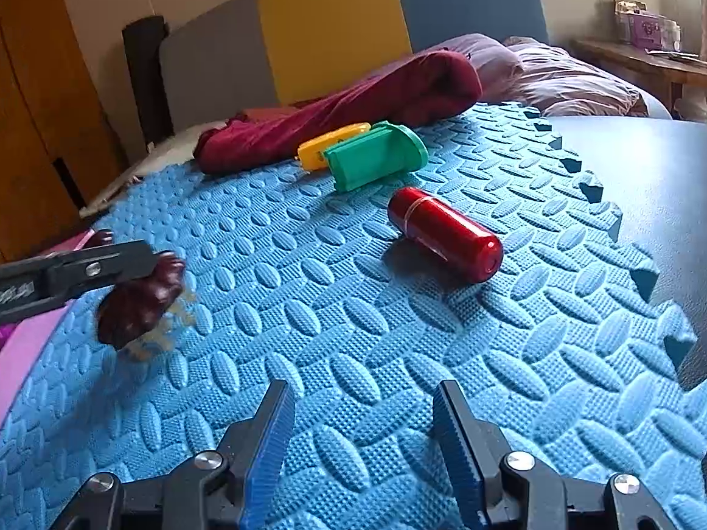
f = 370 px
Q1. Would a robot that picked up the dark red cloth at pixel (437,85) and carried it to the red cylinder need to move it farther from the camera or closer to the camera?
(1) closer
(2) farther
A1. (1) closer

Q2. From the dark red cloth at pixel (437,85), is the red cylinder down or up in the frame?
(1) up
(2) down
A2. (2) down

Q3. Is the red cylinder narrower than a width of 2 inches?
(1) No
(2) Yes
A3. (2) Yes

